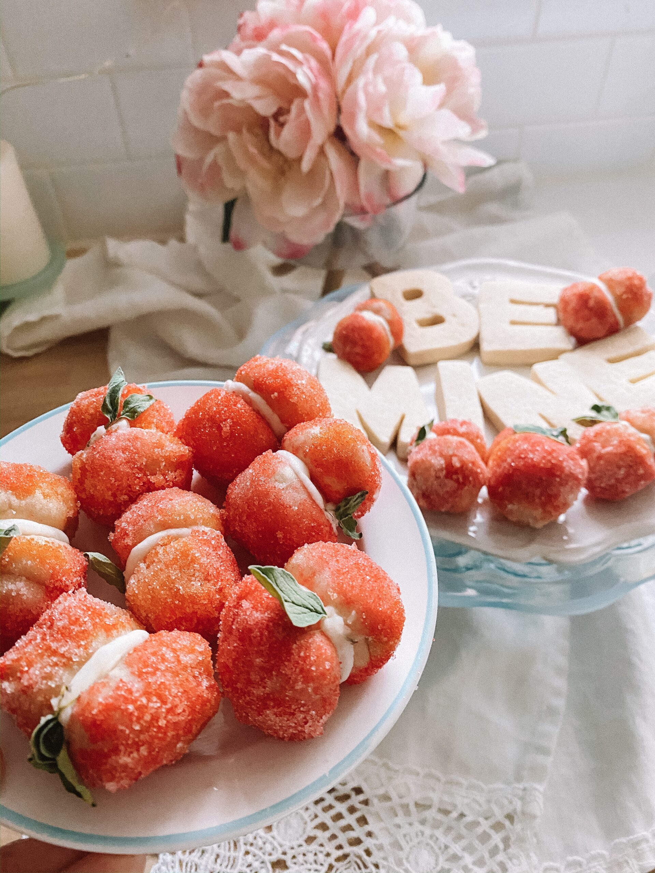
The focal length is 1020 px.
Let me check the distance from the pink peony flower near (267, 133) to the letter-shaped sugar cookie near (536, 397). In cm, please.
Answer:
22.4 cm
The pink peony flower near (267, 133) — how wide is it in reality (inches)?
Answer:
4.7 in
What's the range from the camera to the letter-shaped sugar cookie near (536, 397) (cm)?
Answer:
57.0 cm
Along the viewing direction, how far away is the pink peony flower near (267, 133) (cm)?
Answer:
61.0 cm
